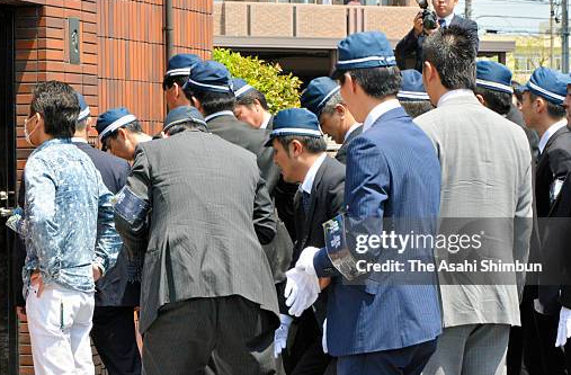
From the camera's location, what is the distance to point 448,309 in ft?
15.8

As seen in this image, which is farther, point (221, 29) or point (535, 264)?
point (221, 29)

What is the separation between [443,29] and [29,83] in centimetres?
363

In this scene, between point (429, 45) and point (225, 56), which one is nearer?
point (429, 45)

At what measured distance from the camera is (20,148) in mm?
7677

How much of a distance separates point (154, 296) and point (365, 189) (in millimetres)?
1338

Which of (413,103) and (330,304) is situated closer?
(330,304)

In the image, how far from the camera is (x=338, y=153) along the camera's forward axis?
6281mm

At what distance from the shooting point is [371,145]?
4.27 metres

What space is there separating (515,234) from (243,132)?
6.35ft

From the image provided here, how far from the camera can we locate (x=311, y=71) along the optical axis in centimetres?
4103

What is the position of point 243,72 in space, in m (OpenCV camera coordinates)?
(-0.90, -2.48, 24.10)

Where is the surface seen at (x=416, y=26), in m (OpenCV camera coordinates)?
(0.99, -1.22, 8.47)

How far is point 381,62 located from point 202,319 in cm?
145

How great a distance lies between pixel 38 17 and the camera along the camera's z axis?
7.52 metres

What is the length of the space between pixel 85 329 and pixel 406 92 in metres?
2.31

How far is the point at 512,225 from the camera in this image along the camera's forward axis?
5.04 m

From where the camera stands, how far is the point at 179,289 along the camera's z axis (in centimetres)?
502

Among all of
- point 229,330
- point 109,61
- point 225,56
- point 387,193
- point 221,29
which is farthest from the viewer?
point 221,29

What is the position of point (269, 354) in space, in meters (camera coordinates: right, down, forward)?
(-0.08, 0.80, 5.38)

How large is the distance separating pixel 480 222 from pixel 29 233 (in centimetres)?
244

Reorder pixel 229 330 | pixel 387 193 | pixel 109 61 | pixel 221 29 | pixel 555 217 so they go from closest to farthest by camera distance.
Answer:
pixel 387 193 < pixel 229 330 < pixel 555 217 < pixel 109 61 < pixel 221 29

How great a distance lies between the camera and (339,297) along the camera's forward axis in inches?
176
